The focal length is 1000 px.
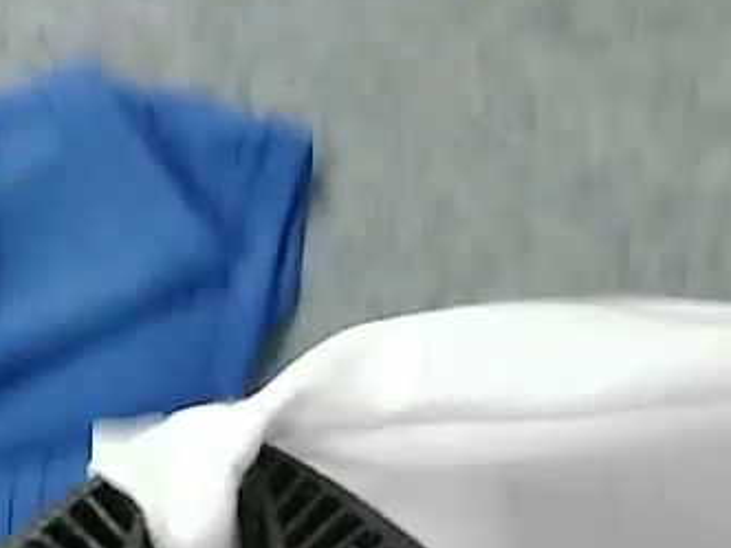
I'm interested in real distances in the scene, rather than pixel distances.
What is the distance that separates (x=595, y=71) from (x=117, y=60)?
0.149 metres

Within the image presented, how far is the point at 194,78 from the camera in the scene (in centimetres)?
30.8

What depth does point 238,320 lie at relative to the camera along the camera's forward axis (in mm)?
254

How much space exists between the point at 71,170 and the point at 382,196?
0.292ft

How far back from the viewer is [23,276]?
9.64 inches

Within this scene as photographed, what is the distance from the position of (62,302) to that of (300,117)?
9.9 centimetres

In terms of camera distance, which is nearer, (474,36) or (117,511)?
(117,511)

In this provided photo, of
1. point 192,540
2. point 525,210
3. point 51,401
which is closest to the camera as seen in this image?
point 192,540

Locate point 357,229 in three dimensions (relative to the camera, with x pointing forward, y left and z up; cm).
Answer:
(28.7, 0.2, 1.3)

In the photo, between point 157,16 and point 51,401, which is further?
point 157,16

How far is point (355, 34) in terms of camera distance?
32.2cm

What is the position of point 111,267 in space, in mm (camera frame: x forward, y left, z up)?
(248, 64, 2)

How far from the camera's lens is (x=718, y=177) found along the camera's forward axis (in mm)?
308

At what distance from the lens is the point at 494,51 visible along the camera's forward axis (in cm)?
32.3

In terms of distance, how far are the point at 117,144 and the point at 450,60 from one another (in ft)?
0.369

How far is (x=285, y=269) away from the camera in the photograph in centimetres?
27.6

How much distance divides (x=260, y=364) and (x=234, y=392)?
0.017 m

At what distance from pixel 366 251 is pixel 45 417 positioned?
100mm

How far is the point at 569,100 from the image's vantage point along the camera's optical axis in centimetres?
31.7

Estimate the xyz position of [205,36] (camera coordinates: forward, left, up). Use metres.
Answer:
(0.316, 0.051, 0.076)

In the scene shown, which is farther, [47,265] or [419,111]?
[419,111]

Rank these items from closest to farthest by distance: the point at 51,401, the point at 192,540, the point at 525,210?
the point at 192,540 → the point at 51,401 → the point at 525,210

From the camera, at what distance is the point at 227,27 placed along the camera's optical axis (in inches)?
12.55
